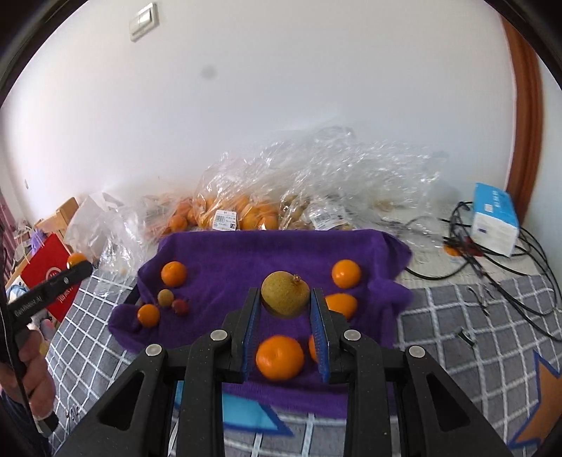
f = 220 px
### If a detector's box for the mandarin at 279,357 landed squarely on the greenish-brown round fruit at 165,297, is the box displaced to the right or left of where it belongs?
Left.

### Which side border of the image, right or left, has less space between it and the grey checked cover at 457,309?
Right.

### A crop window is centered on the greenish-brown round fruit at 165,297. To re-center it on the mandarin at 279,357, which way should it slide, right or left?
Right.

### Towing the brownish-green fruit at 285,294 and the mandarin at 279,357 away from the lens together, is the mandarin at 279,357 the trailing one?
No.

